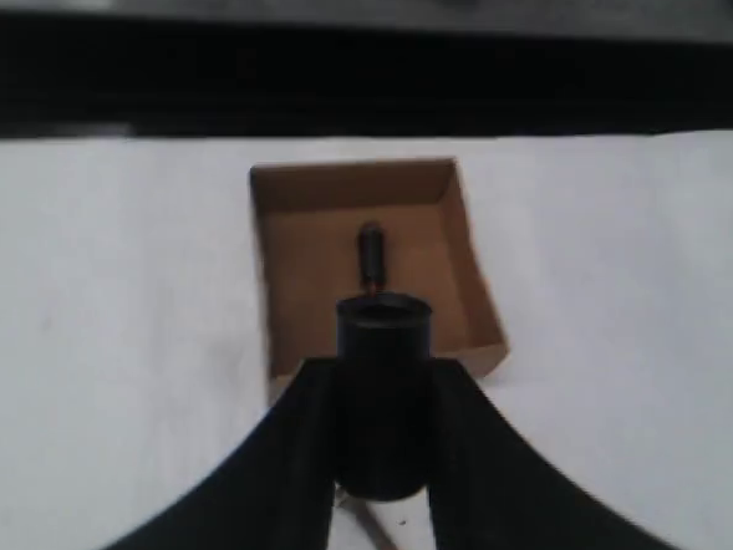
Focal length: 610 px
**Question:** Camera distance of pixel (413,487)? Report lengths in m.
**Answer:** roughly 0.111m

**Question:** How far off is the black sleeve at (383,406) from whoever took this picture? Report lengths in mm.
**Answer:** roughly 105mm

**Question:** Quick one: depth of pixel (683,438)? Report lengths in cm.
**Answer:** roughly 43.0cm

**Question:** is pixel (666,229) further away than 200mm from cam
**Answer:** yes

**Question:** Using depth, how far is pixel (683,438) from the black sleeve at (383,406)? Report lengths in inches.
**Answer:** roughly 15.8in

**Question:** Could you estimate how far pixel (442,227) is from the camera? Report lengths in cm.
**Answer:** roughly 48.3cm

